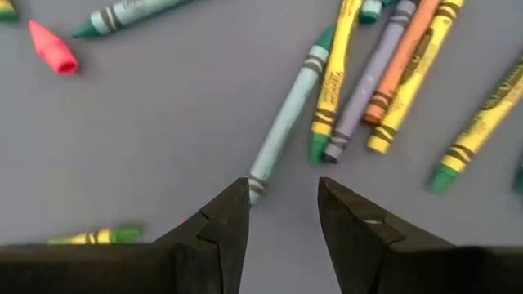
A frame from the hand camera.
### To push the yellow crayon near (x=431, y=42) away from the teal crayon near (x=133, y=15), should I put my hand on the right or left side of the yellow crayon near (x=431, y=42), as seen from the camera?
left

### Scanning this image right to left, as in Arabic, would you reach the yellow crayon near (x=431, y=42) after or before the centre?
before

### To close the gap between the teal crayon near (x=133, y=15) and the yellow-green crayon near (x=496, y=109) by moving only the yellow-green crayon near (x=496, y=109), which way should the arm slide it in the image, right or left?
left

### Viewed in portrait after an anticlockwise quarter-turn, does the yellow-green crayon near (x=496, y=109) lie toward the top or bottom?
top

